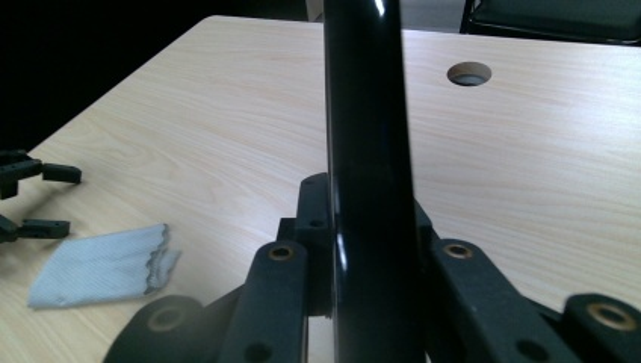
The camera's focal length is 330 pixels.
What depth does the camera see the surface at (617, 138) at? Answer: Its depth is about 29.4 centimetres.
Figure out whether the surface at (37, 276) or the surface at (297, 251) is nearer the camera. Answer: The surface at (297, 251) is closer to the camera.
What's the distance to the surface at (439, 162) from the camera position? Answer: The camera is 32.1 centimetres from the surface at (439, 162).
